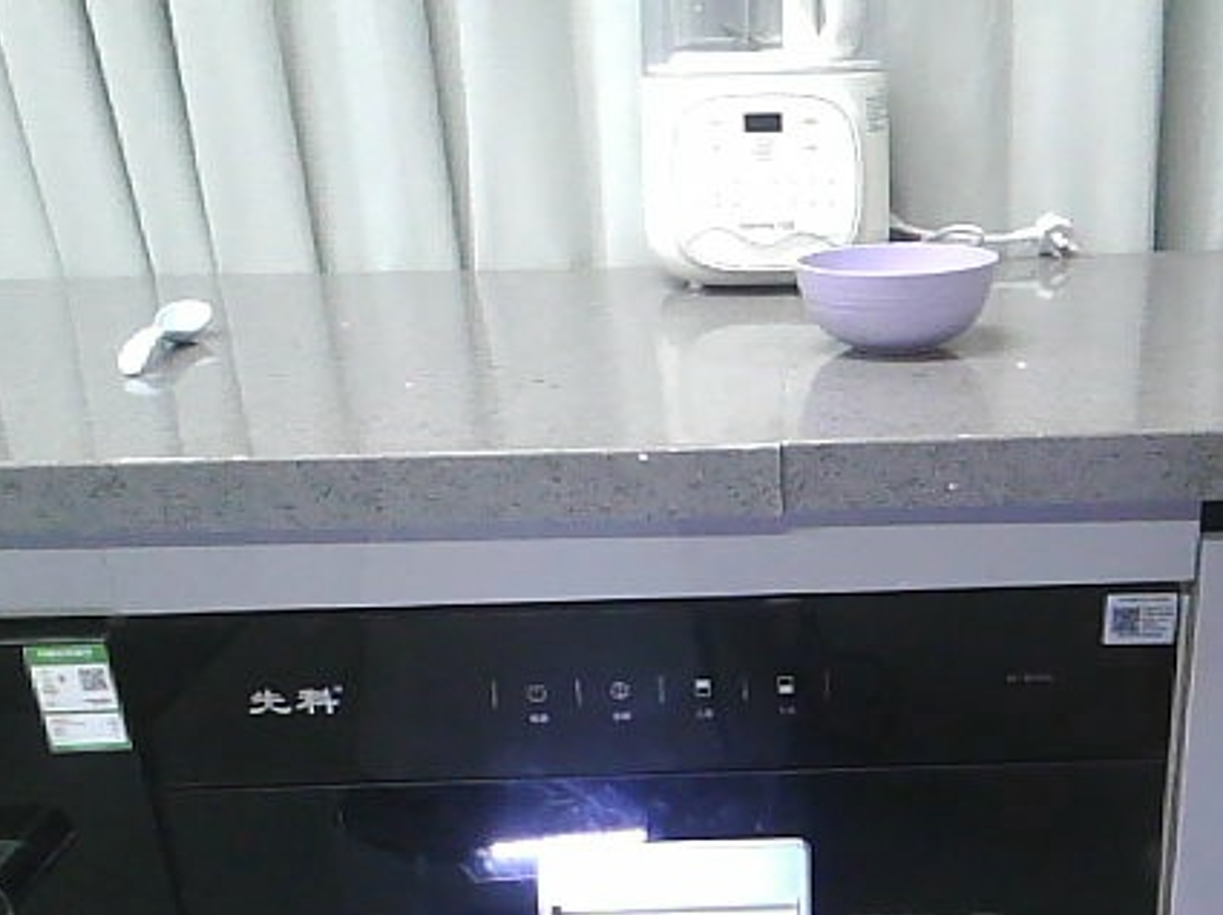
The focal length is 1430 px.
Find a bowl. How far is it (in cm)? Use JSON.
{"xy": [893, 300], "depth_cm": 89.3}
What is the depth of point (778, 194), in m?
1.130
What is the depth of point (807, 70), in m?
1.111
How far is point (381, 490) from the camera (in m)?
0.752
